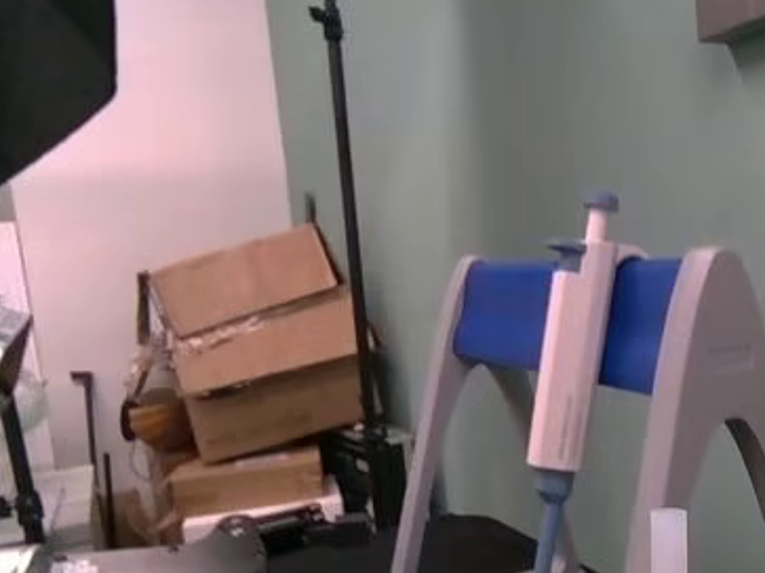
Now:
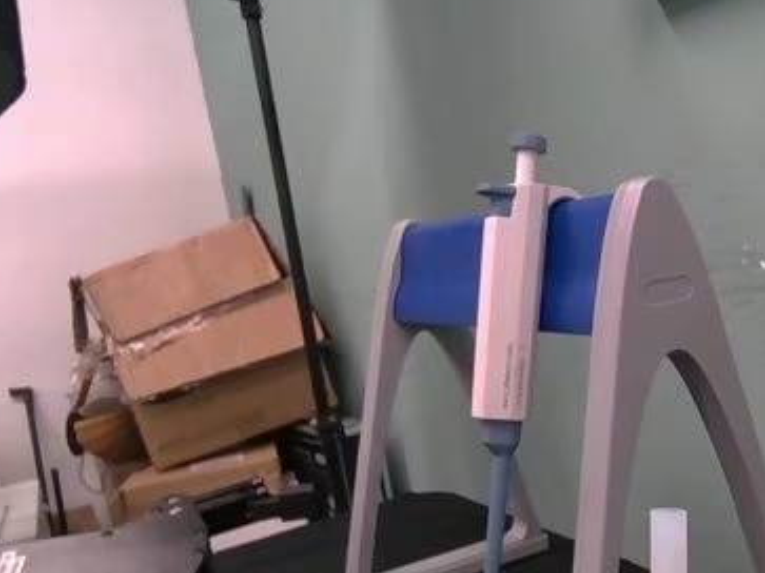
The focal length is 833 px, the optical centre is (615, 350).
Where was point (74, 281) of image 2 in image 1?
[142, 275]
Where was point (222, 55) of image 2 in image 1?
[297, 65]
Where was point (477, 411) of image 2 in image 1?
[532, 459]
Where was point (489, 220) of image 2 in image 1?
[558, 274]
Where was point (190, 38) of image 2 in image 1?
[268, 47]
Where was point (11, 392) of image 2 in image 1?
[72, 375]
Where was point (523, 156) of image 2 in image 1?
[595, 214]
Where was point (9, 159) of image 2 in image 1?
[90, 153]
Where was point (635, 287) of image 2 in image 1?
[697, 354]
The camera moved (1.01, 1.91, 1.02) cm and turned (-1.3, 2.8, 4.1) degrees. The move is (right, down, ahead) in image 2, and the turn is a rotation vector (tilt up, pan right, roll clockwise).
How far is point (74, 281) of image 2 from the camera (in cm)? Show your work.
Match in image 1: (142, 275)
Lens distortion: small
Without the rotation = (142, 275) rotated by (1.3, -2.8, -4.1) degrees = (81, 290)
Disparity in y = 290 − 281 = 9 px, too small to triangulate
Depth by eye ≈ 166.4 cm
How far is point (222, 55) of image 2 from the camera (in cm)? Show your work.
Match in image 1: (297, 65)
Lens distortion: small
Without the rotation = (297, 65) rotated by (1.3, -2.8, -4.1) degrees = (226, 63)
Disparity in y = 63 − 55 = 8 px, too small to triangulate
Depth by eye ≈ 222.0 cm
